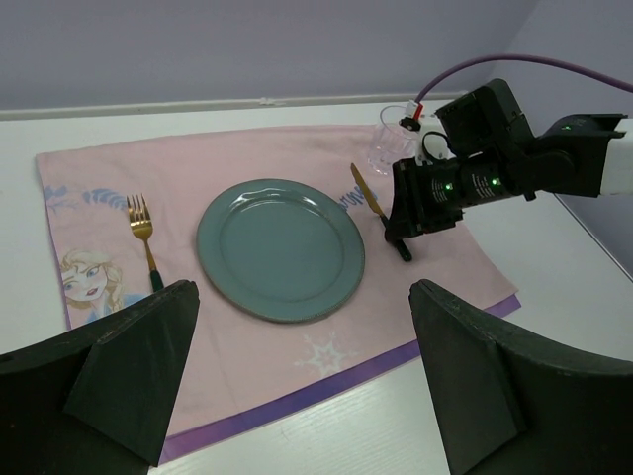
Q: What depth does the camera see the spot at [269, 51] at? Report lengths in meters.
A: It's about 0.644 m away.
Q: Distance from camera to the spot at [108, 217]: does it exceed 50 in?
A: No
